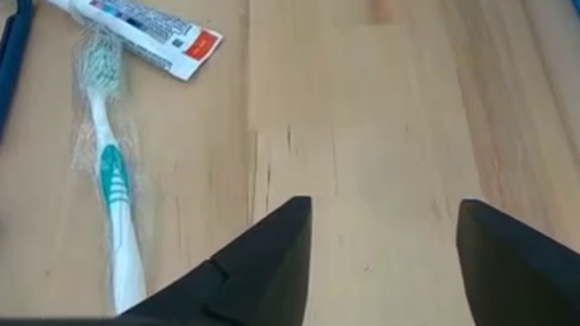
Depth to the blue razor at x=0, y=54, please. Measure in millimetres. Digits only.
297
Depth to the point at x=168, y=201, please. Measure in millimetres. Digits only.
255
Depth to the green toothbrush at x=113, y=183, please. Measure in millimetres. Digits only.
251
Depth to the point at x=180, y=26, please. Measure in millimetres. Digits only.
298
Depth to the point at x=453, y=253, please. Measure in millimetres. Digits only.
229
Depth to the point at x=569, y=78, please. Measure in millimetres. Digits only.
265
